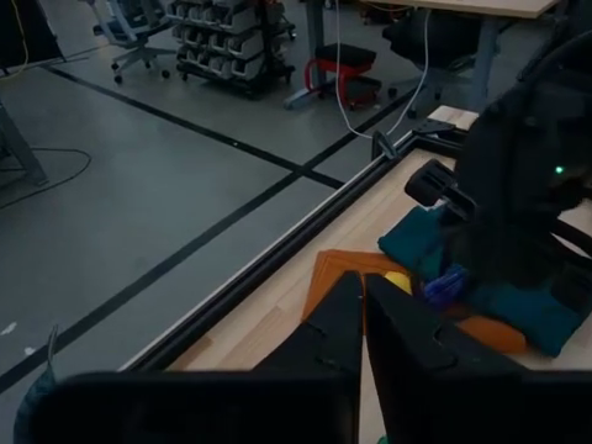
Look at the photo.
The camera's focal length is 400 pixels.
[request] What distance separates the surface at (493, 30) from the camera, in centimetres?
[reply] 201.7 centimetres, roughly.
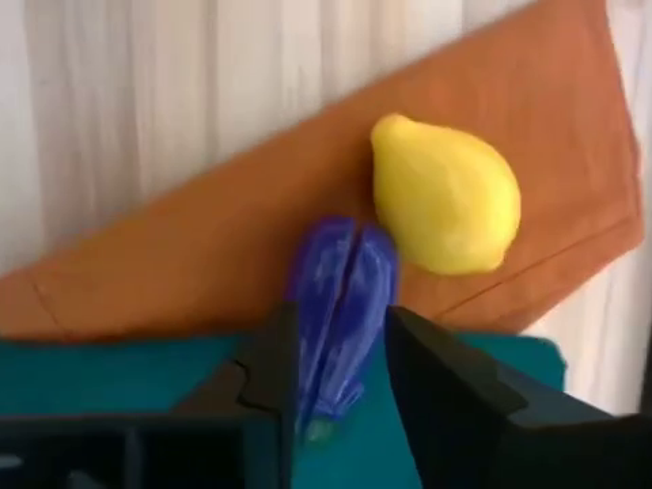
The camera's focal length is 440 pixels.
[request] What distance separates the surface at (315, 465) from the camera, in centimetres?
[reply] 15.2 centimetres, roughly.
